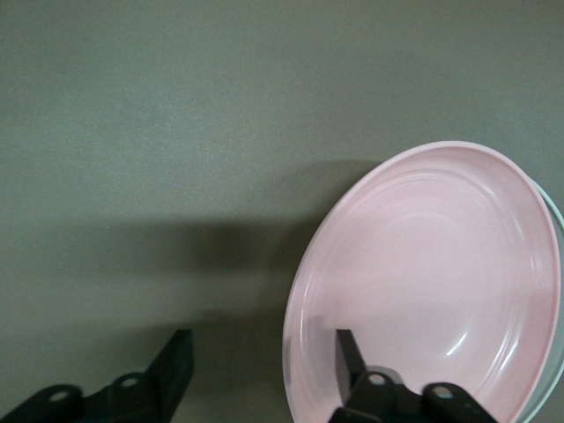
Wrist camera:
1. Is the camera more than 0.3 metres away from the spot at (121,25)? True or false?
false
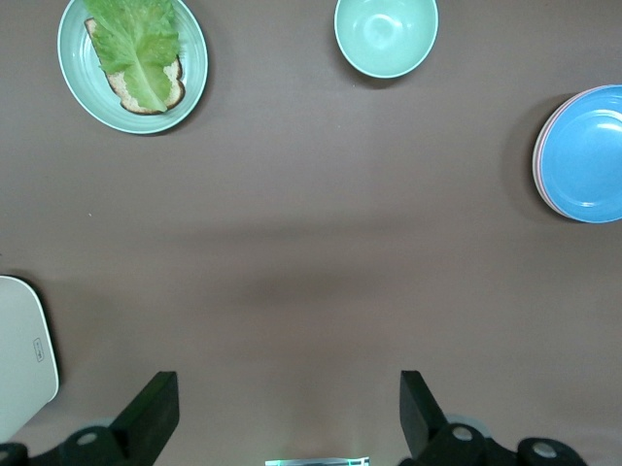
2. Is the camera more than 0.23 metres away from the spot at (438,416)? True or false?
false
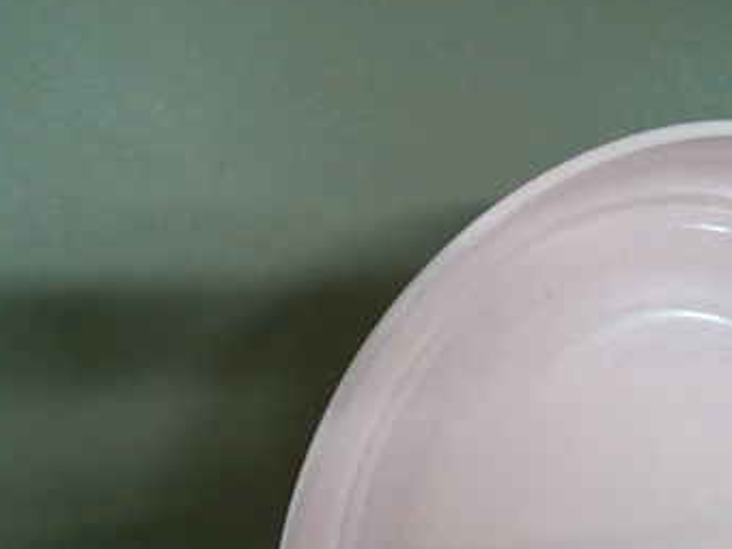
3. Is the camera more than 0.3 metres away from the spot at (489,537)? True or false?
false
